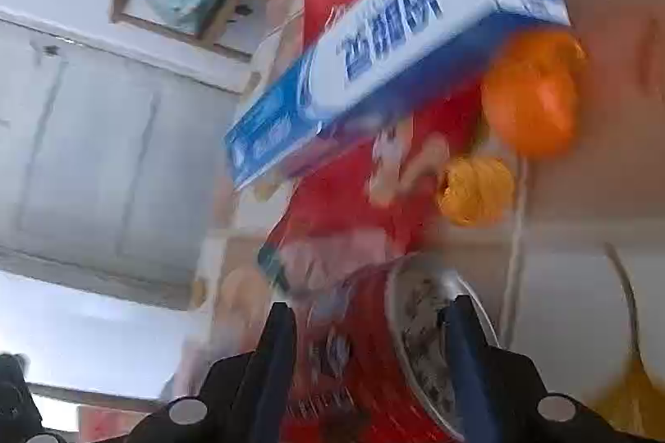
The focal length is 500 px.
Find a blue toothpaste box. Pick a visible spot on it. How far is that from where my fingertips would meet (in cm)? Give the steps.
Where the fingertips would meet: at (371, 332), depth ≈ 12.9 cm
Blue toothpaste box: at (442, 12), depth ≈ 15.7 cm
Forward = object depth − fingertip depth = 15.7 − 12.9 = 2.8 cm
Right of the fingertips ≈ 2.4 cm
Down from the fingertips ≈ -9.7 cm
Distance = √(forward² + right² + down²) = √(2.8² + 2.4² + (-9.7)²) = 10.4 cm
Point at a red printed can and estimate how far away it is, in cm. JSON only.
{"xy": [382, 353], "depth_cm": 12.5}
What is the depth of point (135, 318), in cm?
151.2
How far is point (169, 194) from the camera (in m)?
1.73
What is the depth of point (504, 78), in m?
0.16
